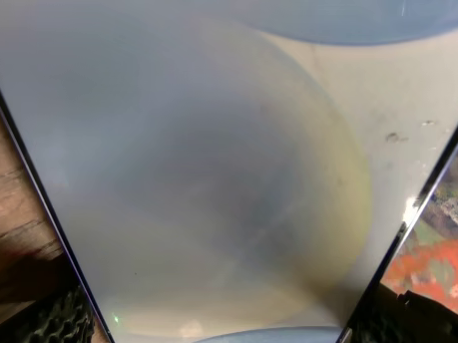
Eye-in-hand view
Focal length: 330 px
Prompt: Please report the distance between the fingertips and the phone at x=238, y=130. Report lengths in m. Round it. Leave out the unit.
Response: 0.06

